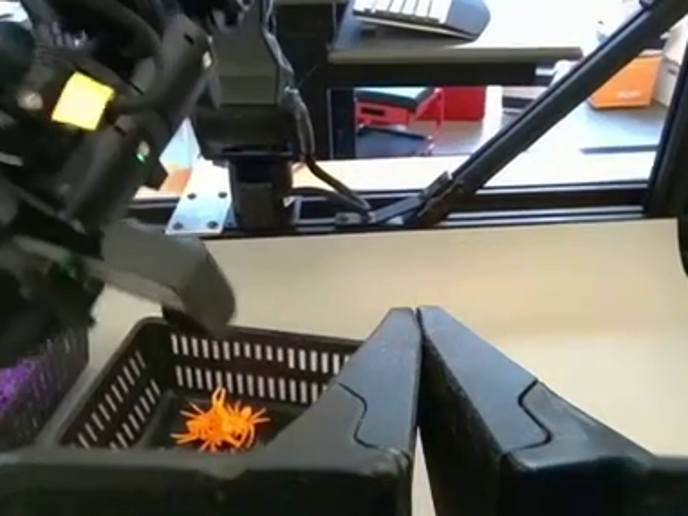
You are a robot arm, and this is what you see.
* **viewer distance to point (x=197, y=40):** 25 centimetres
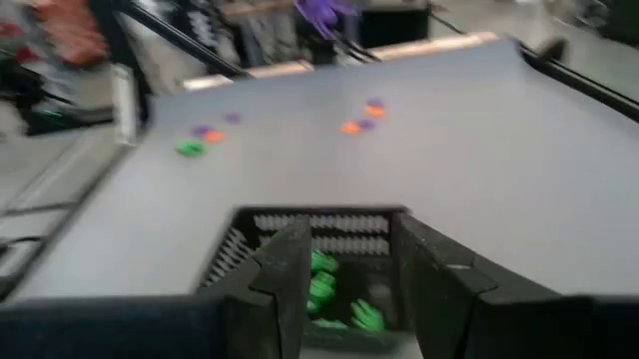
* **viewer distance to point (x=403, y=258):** 9 centimetres
